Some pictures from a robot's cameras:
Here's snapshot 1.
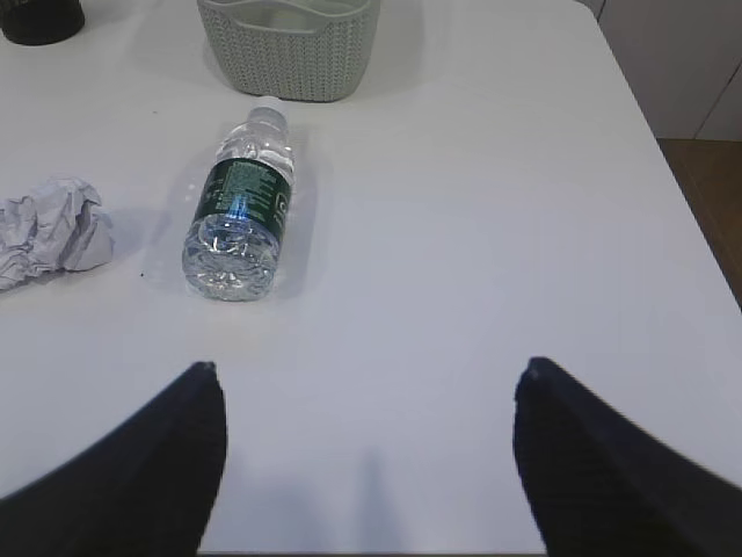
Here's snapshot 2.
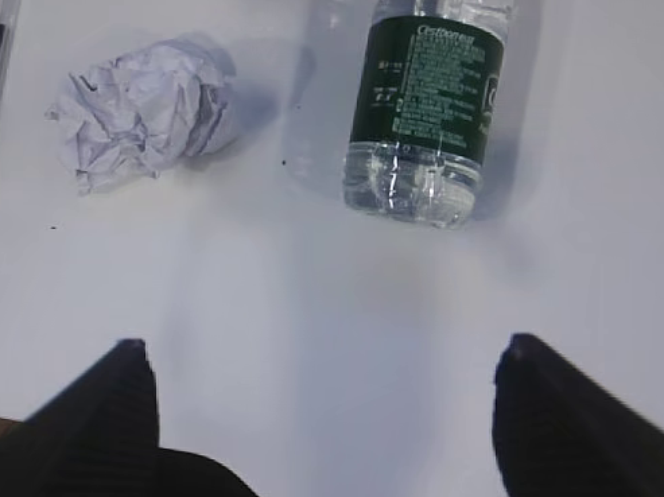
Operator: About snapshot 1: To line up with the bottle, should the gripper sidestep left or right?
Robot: left
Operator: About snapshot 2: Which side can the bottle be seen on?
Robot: right
